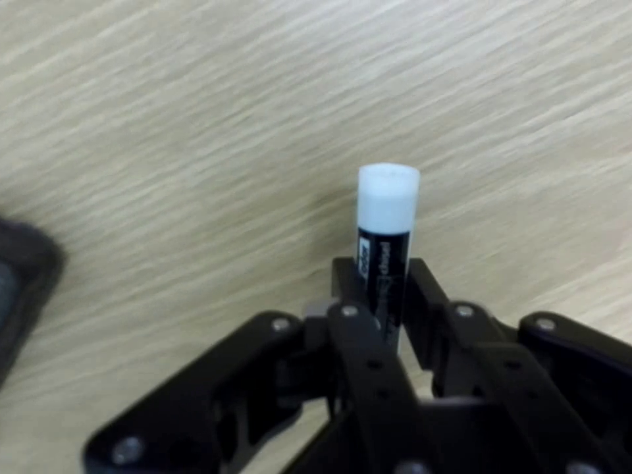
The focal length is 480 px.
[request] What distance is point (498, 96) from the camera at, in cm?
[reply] Around 18.2 cm
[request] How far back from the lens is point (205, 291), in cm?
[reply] Around 19.3 cm
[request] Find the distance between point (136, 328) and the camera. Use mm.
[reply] Around 194 mm
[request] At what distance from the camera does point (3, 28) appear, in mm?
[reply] Around 160 mm
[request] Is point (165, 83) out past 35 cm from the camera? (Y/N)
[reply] N
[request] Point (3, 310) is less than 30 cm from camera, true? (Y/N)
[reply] Y
